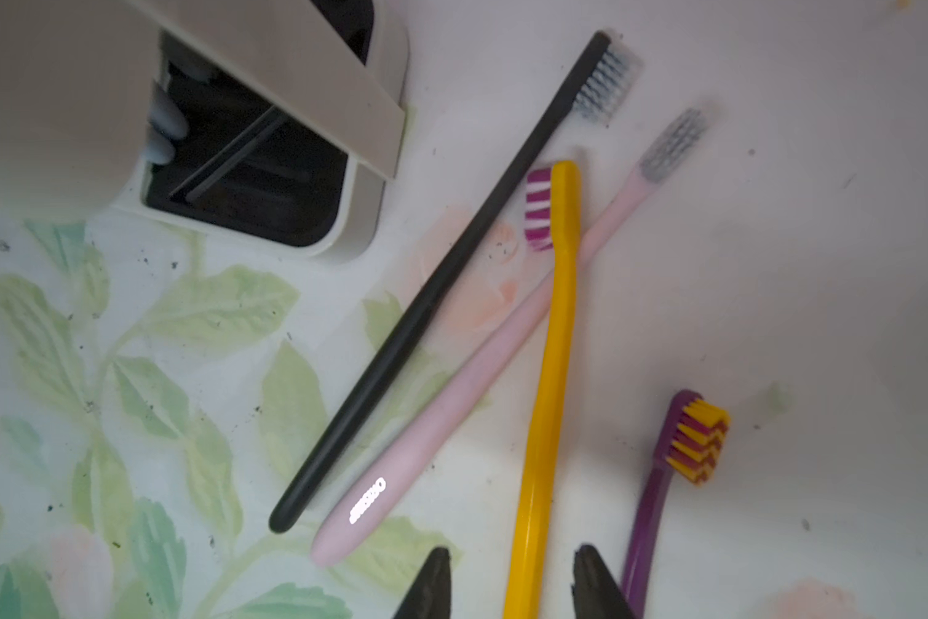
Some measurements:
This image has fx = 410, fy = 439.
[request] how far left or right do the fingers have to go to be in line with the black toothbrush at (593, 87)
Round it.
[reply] For the black toothbrush at (593, 87): 1 inch to the right.
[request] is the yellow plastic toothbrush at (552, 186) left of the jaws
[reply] no
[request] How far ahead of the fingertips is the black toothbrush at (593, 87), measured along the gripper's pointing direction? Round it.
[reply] 4 inches ahead.
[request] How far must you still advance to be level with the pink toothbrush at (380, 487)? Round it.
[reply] About 2 inches, forward only.
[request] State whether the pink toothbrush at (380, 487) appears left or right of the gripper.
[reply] Left!
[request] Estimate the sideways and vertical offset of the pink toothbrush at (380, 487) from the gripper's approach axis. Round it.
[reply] Aligning the claw with the pink toothbrush at (380, 487) in the gripper's own frame takes 2 inches to the left and 1 inch down.
